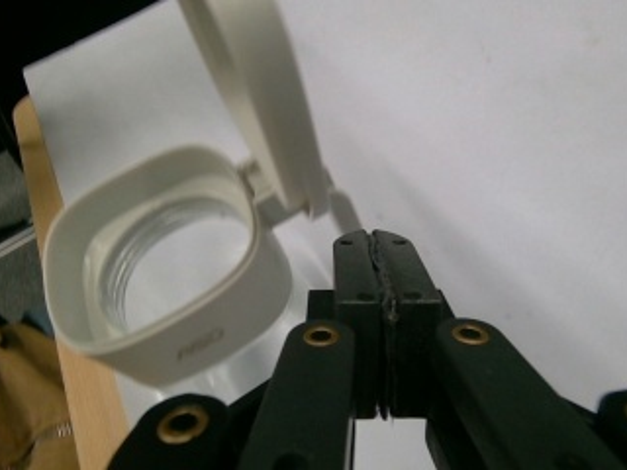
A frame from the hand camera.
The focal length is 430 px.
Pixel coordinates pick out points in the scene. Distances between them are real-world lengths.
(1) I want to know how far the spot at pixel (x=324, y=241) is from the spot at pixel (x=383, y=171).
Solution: Going straight from the spot at pixel (x=324, y=241) to the spot at pixel (x=383, y=171) covers 0.061 m.
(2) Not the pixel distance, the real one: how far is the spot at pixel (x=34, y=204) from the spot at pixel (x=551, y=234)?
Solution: The 3D distance between the spot at pixel (x=34, y=204) and the spot at pixel (x=551, y=234) comes to 0.365 m.
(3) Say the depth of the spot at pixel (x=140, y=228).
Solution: Relative to the camera, the spot at pixel (x=140, y=228) sits at a depth of 0.173 m.
